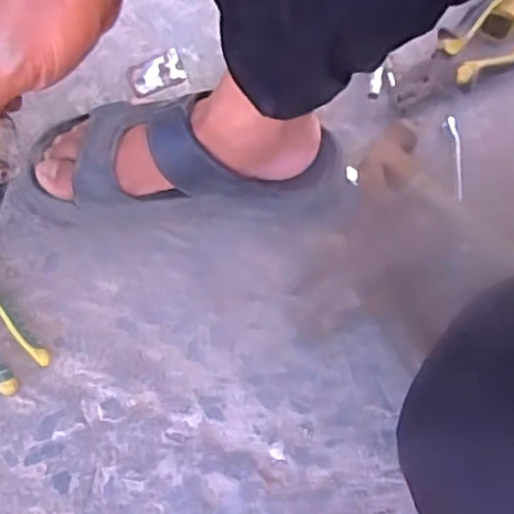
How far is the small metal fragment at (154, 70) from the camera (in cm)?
67.0
